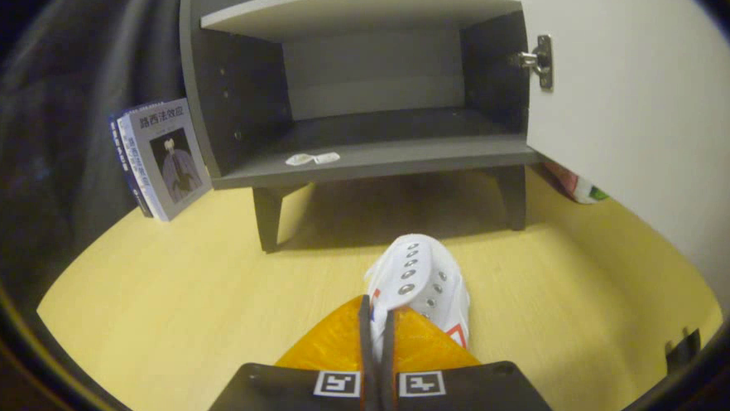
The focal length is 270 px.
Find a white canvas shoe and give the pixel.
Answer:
[419,281]

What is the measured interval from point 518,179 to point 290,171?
0.246 m

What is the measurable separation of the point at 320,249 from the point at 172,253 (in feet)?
0.852

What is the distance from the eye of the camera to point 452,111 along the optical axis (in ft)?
1.400

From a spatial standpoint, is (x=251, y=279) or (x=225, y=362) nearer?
(x=225, y=362)

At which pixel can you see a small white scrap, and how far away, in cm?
(308,158), 26.7 cm

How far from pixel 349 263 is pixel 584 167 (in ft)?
0.870

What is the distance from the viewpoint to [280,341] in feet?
0.718

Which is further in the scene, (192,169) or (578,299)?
(192,169)

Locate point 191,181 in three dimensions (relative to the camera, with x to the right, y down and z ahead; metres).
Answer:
(-0.395, -0.056, 0.524)

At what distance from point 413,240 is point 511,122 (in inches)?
9.89

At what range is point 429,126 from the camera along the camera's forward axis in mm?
340

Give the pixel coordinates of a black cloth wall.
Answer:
(84, 115)

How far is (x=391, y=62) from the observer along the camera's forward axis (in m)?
0.430

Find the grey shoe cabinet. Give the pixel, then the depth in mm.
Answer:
(357, 157), 257 mm

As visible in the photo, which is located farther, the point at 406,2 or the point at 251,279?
the point at 251,279

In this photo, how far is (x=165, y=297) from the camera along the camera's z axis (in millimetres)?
264

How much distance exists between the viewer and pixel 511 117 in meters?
0.305

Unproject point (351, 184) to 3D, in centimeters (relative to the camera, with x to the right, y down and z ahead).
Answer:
(-2.5, -4.3, 48.5)

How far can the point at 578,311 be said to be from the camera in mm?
180

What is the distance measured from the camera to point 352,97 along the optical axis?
1.562 ft
